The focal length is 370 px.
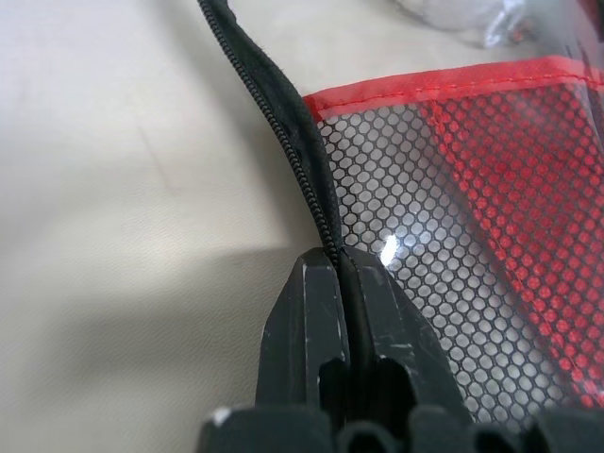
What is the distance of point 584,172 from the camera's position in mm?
120

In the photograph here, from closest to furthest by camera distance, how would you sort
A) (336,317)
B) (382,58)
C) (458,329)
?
(336,317) → (458,329) → (382,58)

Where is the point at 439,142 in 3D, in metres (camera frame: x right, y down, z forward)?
(0.044, -0.027, 0.119)

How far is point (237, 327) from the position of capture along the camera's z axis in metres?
0.097

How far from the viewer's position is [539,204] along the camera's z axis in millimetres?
115

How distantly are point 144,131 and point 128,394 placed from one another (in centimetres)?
7.5

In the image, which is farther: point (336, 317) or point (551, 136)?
point (551, 136)

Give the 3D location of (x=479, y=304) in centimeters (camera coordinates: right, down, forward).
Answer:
(4.9, 2.1, 10.2)

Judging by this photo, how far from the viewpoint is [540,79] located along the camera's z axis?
13.1cm

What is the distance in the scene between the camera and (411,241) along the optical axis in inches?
4.23

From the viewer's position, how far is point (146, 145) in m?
0.113

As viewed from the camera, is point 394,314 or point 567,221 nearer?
point 394,314

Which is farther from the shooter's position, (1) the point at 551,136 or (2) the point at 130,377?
(1) the point at 551,136

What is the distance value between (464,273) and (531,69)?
3.31 inches

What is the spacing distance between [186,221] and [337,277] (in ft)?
0.160

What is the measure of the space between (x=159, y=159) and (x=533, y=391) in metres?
0.122

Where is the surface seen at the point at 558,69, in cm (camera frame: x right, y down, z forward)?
(9.3, -5.8, 13.3)

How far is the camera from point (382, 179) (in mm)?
113

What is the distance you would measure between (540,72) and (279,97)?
0.098m

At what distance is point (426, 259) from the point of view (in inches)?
4.17

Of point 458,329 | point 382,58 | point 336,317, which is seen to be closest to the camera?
point 336,317

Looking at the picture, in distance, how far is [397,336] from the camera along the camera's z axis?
64 millimetres

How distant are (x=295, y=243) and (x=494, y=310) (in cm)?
5.8
